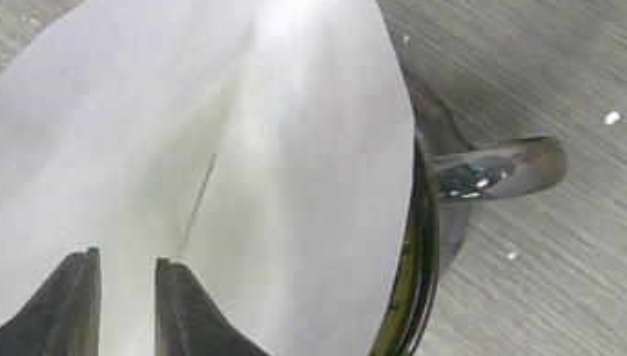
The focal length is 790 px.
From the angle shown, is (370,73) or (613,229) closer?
(370,73)

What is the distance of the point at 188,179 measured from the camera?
0.149m

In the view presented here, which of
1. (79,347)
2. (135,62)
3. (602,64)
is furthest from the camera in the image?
(602,64)

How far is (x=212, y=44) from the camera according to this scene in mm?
141

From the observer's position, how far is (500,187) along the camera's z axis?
256 millimetres

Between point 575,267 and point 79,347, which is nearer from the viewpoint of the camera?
point 79,347

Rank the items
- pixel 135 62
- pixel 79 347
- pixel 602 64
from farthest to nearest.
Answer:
pixel 602 64
pixel 135 62
pixel 79 347

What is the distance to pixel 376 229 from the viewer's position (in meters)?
0.139

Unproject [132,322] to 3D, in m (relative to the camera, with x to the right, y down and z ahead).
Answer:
(-0.034, 0.027, 0.146)

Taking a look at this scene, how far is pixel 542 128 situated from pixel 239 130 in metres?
0.206

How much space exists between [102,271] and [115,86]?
0.035m

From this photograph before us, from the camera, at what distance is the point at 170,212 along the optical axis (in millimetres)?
150

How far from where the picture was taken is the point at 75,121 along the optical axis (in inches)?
5.33

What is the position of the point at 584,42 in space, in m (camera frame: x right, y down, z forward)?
(0.098, -0.050, 0.323)

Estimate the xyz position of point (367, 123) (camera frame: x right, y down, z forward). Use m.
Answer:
(0.008, -0.009, 0.139)

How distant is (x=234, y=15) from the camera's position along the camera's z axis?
0.459 ft

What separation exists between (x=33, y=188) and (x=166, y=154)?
0.085ft

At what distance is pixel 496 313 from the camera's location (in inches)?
13.19

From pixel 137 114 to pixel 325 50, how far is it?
0.035 meters

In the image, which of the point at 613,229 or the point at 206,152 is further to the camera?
the point at 613,229

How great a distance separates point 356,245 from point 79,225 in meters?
0.050

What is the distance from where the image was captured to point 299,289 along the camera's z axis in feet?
0.471

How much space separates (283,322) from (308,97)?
40mm
